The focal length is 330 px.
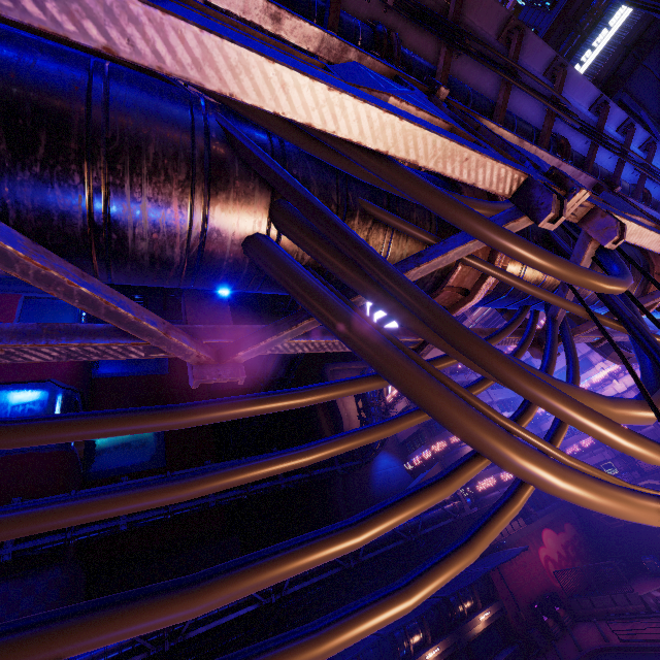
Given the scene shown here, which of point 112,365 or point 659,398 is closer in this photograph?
point 659,398

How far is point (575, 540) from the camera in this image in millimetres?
29656

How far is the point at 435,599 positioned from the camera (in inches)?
708

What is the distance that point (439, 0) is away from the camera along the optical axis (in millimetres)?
5035

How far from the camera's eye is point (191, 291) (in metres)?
2.97

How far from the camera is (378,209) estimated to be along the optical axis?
253 cm

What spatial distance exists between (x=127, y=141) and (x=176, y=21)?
2.49 feet

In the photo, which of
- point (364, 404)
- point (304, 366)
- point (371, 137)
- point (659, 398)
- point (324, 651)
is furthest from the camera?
point (304, 366)

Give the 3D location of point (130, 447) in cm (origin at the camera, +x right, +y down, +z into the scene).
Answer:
(-1875, 1100, 3102)

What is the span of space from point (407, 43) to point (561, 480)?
6.54m

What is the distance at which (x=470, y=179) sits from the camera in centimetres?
223

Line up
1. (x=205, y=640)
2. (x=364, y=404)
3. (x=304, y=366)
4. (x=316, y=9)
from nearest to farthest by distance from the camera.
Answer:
(x=316, y=9) < (x=205, y=640) < (x=364, y=404) < (x=304, y=366)

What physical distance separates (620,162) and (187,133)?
1078 centimetres

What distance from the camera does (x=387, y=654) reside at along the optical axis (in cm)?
1903

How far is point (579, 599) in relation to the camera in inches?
953

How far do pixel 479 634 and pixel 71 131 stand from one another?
31.6m

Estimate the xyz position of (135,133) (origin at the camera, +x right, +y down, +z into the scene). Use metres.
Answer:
(-1.03, -1.04, 1.75)

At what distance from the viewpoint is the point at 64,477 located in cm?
2170

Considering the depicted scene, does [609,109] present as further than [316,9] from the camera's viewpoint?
Yes

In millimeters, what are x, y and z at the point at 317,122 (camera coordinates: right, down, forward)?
(-63, -1017, 1615)

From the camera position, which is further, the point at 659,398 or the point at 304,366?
the point at 304,366

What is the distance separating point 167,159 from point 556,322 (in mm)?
4550

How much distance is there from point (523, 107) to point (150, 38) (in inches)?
329
